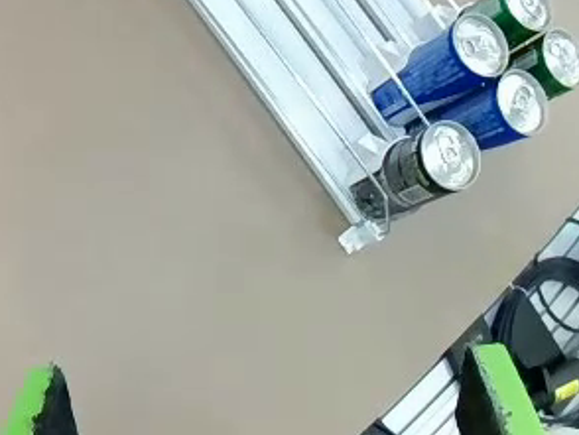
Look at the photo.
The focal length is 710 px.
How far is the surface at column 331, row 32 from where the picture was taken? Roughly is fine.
63 cm
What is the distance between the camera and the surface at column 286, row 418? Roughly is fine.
56 cm
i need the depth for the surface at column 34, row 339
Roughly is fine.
50 cm
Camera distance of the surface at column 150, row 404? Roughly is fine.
52 cm
